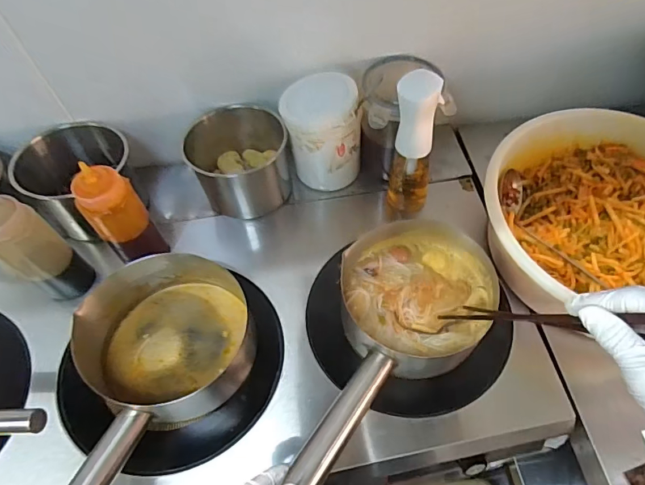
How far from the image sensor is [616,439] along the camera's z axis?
19.46 inches

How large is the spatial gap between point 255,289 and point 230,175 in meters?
0.17

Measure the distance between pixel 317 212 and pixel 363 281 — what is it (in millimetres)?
262

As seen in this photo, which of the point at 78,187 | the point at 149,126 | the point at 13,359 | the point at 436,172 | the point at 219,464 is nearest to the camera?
the point at 78,187

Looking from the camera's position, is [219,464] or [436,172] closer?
[219,464]

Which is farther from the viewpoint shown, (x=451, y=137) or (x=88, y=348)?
(x=451, y=137)

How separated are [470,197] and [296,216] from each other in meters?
0.31

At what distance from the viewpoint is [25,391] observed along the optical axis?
23.07 inches

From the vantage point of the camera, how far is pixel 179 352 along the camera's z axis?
1.972ft

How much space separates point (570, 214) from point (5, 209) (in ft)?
2.37

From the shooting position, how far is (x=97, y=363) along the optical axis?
0.58 meters

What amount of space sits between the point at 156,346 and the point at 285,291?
10.97 inches

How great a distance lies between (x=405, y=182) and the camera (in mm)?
683

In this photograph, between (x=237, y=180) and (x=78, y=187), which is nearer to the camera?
(x=78, y=187)

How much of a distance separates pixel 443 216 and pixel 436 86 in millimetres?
235

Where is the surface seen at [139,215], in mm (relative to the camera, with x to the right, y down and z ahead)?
(-233, -32, 603)

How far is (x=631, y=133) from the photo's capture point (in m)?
0.67

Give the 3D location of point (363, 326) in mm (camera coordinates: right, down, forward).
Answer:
(54, 110, 564)

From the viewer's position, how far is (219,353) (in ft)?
1.97

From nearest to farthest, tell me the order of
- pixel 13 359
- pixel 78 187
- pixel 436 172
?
pixel 78 187 < pixel 13 359 < pixel 436 172

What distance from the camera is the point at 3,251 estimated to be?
0.57 m

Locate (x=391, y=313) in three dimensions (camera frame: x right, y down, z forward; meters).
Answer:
(0.092, 0.094, 0.576)

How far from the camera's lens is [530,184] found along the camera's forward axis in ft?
2.27
